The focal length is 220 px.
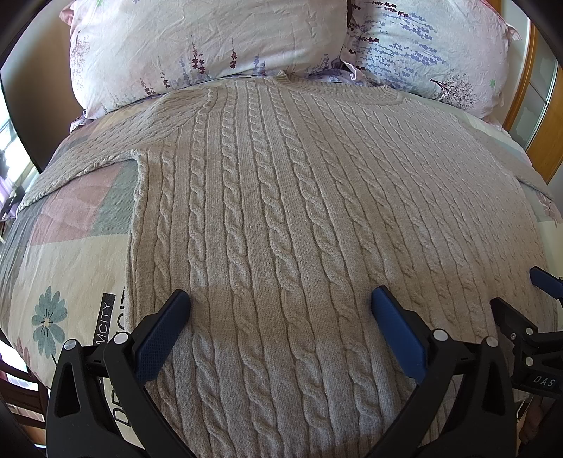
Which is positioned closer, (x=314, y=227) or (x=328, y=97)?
(x=314, y=227)

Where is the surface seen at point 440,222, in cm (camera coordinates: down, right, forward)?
(-0.6, 12.4, 13.5)

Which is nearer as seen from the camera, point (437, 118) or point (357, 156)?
point (357, 156)

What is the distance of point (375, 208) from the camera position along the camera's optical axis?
0.463 feet

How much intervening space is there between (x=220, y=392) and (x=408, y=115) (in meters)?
0.35

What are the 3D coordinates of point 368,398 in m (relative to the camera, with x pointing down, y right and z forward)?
(0.083, 0.044, 0.077)

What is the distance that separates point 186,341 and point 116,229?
0.348ft

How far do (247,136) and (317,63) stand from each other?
0.22m

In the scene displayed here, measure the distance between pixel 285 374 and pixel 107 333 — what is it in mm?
111

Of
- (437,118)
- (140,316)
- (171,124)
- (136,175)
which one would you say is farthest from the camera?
(437,118)

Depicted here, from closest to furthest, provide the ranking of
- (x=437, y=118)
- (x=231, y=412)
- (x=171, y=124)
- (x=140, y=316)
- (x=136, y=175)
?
(x=231, y=412), (x=140, y=316), (x=136, y=175), (x=171, y=124), (x=437, y=118)

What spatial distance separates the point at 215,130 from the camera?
192 millimetres

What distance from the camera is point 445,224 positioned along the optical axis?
0.13 metres

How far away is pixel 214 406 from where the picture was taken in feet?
0.25

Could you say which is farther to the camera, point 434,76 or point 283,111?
point 434,76

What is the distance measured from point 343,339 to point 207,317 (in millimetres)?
71

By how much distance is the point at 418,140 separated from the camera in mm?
199

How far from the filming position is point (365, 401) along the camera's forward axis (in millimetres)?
76

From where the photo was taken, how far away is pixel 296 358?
0.09 meters

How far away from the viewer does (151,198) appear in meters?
0.14

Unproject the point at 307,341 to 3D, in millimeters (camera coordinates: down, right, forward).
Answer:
(54, 13, 96)

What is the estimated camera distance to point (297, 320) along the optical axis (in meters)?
0.10

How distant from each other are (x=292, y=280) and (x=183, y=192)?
101 millimetres
